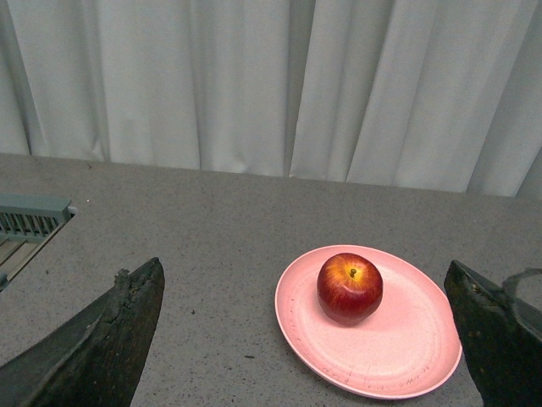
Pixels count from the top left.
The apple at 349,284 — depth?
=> 39.1 cm
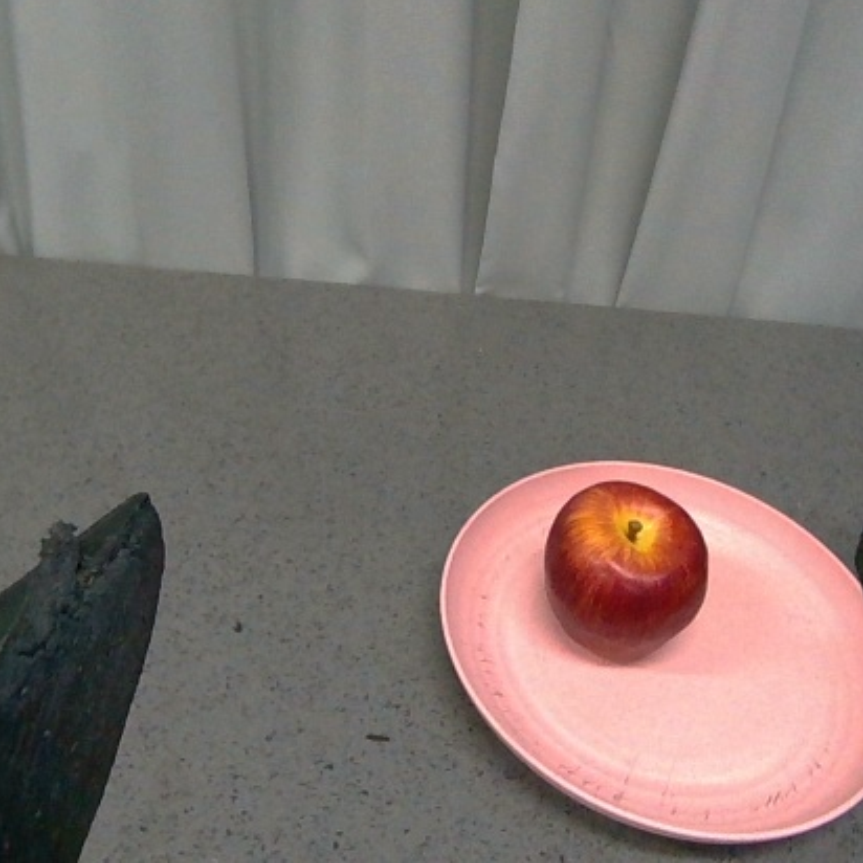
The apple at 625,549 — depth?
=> 39.4 cm
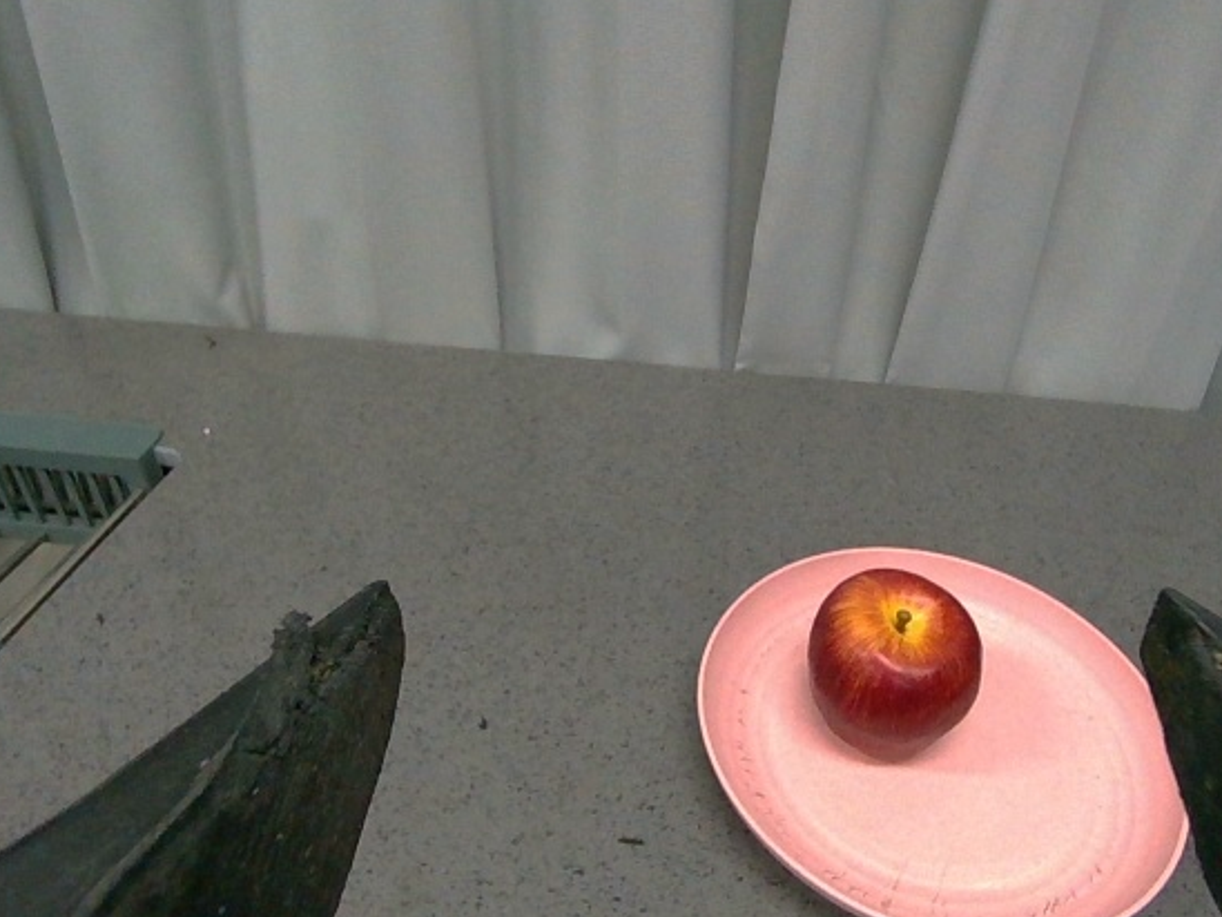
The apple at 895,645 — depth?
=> 39.4 cm
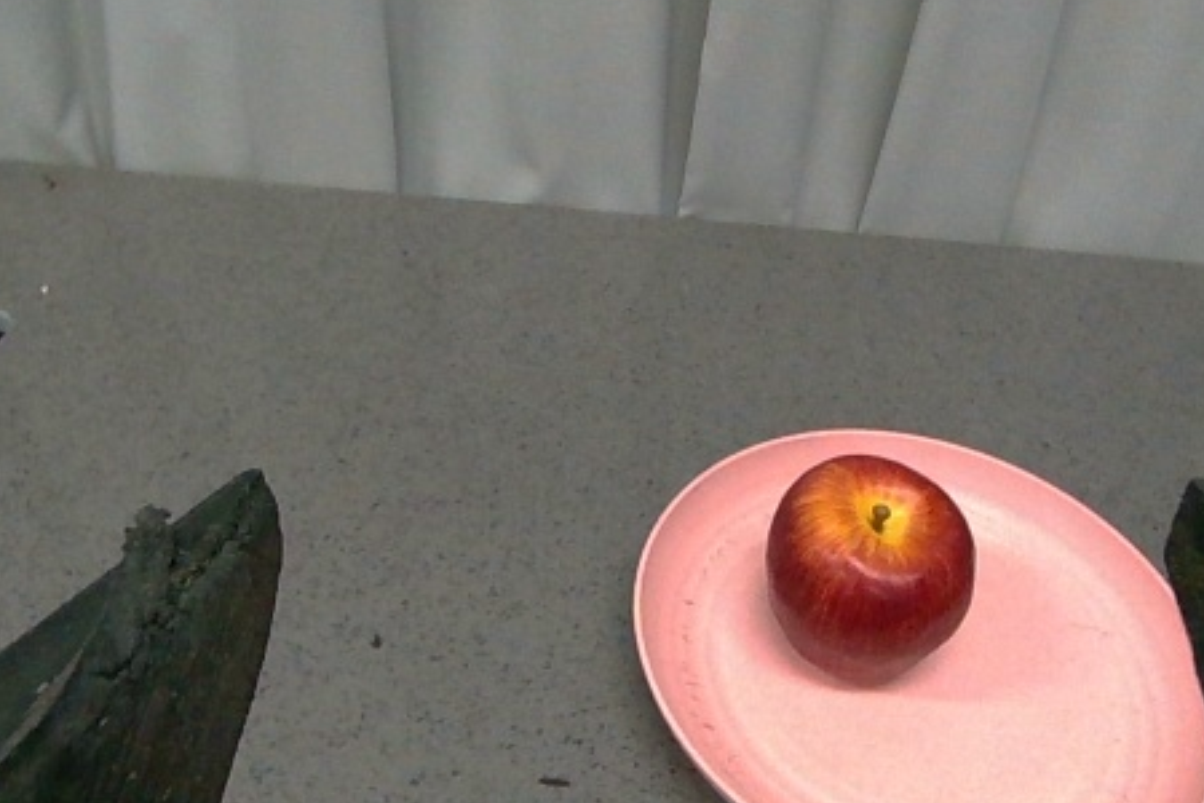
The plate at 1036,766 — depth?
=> 39.6 cm
